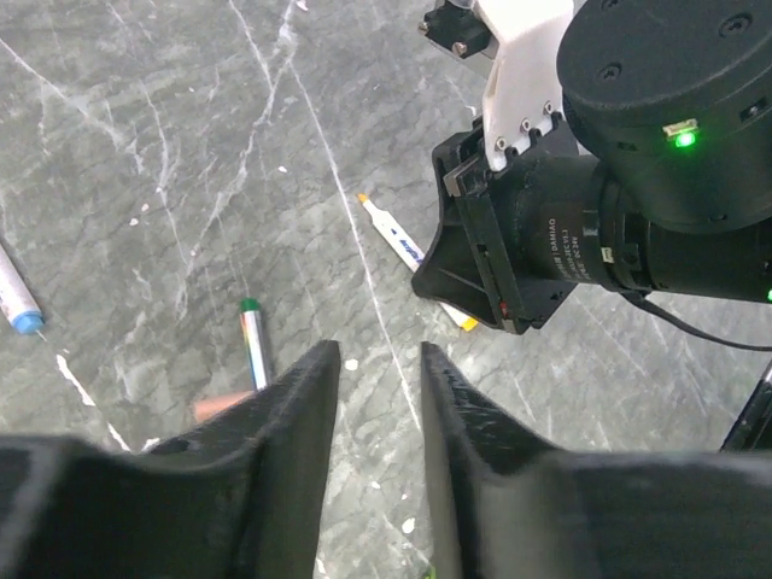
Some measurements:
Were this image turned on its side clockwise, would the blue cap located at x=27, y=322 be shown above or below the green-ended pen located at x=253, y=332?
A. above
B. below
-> A
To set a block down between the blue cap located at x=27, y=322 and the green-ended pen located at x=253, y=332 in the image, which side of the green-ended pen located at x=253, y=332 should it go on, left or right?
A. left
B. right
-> A
